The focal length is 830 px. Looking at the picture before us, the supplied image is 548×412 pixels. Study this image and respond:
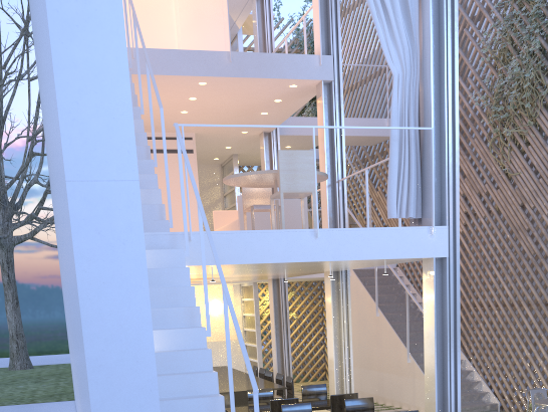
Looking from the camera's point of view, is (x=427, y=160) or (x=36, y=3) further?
(x=427, y=160)

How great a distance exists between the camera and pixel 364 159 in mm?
9687

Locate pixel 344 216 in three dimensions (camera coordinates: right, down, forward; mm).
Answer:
(532, 82, 6525)

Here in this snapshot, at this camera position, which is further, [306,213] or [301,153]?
[306,213]

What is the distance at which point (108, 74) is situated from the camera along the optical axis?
7.98 feet

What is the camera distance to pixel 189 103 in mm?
7131

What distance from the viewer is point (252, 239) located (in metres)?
4.41

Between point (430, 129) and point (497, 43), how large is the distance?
9.82 feet

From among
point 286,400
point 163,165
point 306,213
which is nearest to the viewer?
point 286,400

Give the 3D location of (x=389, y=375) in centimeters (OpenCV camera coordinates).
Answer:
(108, 151, 766)

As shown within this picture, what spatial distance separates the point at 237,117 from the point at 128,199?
5.34 metres

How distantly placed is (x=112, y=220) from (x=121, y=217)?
26 mm

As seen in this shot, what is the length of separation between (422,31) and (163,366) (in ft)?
7.80

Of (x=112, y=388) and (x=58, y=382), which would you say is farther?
(x=58, y=382)

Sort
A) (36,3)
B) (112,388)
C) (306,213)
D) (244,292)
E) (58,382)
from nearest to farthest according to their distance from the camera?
1. (112,388)
2. (36,3)
3. (306,213)
4. (244,292)
5. (58,382)

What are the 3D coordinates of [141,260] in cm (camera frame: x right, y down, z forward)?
(-37, 15, 240)

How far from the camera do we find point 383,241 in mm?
4588

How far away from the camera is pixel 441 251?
466cm

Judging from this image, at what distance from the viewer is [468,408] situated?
680 cm

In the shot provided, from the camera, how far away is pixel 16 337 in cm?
1516

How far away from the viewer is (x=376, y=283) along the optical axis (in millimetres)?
7904

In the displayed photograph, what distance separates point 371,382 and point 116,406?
5955 mm

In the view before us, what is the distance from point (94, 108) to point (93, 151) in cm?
11
